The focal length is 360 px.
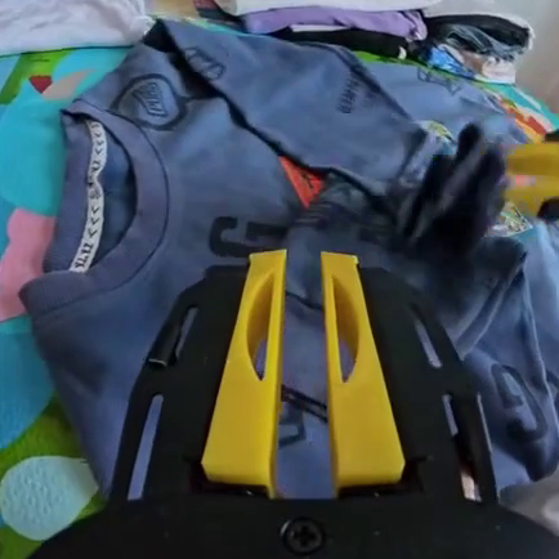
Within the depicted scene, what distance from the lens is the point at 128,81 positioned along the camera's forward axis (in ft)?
1.074

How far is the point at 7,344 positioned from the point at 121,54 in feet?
1.243

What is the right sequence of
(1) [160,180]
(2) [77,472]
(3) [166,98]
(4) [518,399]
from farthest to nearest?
1. (3) [166,98]
2. (1) [160,180]
3. (4) [518,399]
4. (2) [77,472]

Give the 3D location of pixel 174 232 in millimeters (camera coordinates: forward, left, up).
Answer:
(253, 75, 33)

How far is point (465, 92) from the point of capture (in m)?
0.531

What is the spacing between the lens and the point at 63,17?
37.0cm

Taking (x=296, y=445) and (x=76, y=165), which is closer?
(x=296, y=445)

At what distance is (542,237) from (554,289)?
7.5cm

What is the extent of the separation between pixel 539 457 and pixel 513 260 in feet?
0.545

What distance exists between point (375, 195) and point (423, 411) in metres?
0.248

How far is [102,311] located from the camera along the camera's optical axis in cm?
19.5

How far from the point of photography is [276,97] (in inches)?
14.93

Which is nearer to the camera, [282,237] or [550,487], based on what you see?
[282,237]

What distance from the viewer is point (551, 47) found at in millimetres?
1062

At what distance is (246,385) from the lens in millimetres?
79

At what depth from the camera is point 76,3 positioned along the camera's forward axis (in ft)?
1.349

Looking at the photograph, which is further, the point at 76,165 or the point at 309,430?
the point at 76,165

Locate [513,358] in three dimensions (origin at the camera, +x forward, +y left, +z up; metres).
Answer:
(0.246, -0.183, -0.066)

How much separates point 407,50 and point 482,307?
24.94 inches

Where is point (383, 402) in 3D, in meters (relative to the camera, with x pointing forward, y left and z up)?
(0.073, -0.022, -0.027)

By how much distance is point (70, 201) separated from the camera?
0.784 ft

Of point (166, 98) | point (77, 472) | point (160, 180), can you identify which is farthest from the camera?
point (166, 98)

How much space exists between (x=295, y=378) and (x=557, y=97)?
1934mm
